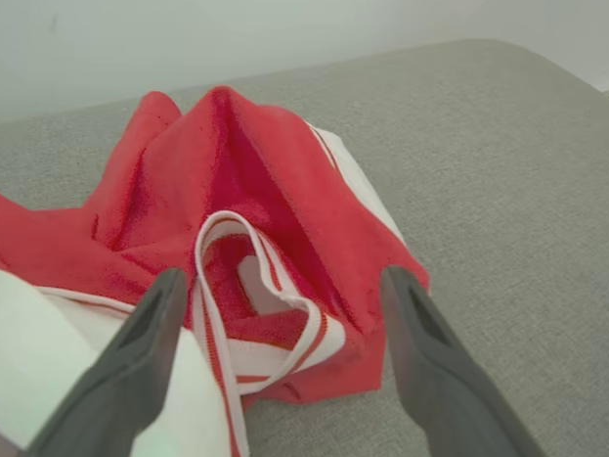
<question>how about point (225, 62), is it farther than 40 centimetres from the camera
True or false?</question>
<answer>true</answer>
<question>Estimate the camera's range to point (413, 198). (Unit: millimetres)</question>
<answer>Approximately 314 millimetres.</answer>
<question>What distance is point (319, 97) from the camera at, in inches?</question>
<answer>The depth is 15.4 inches.</answer>
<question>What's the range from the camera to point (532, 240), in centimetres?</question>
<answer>It's roughly 31.0 centimetres from the lens.</answer>
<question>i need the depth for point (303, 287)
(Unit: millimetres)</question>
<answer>Point (303, 287) sits about 187 millimetres away.</answer>
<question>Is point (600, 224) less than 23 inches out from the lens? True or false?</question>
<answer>true</answer>
